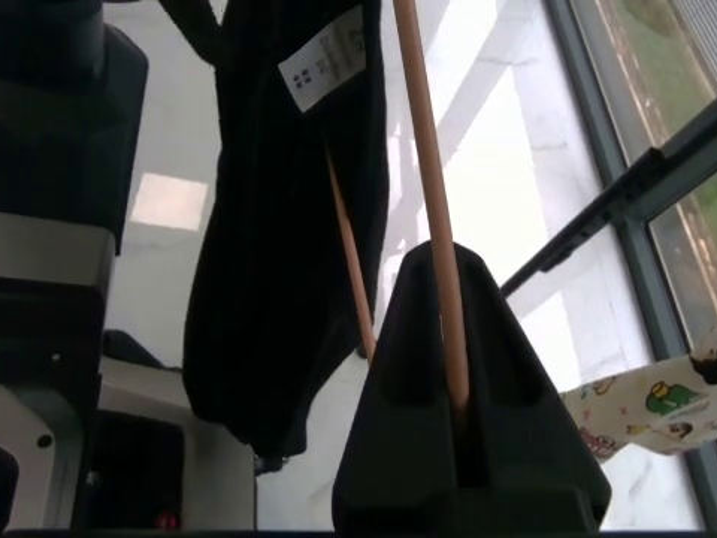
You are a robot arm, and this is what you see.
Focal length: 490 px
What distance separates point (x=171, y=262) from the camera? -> roughly 3.6 feet
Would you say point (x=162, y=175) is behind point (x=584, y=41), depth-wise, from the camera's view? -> no
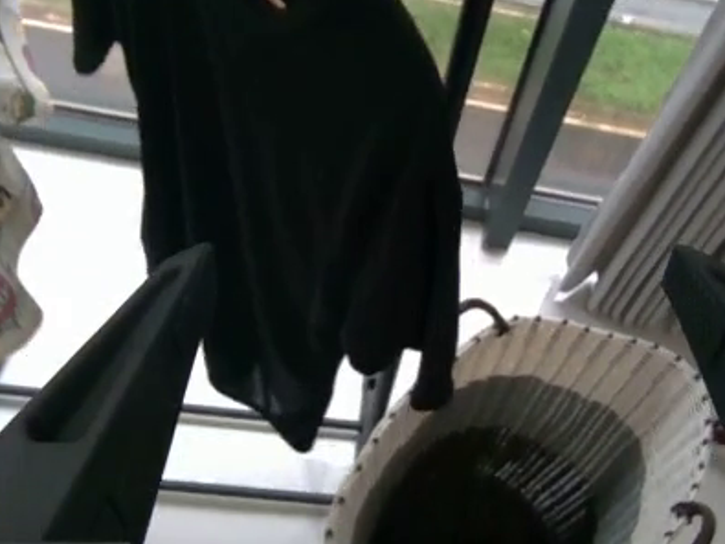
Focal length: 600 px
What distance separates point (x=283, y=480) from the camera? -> roughly 3.5 feet
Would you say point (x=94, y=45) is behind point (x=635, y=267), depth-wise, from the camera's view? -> no
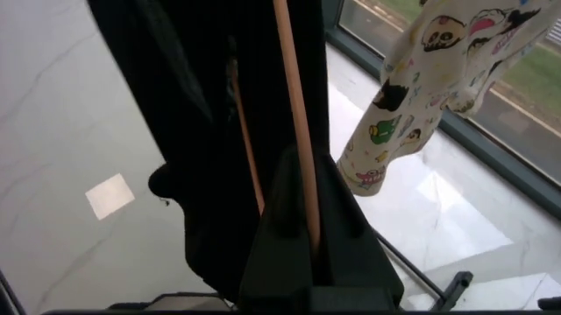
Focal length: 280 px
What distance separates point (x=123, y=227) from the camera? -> roughly 3.3 feet
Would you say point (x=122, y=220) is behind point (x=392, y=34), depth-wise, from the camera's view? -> no
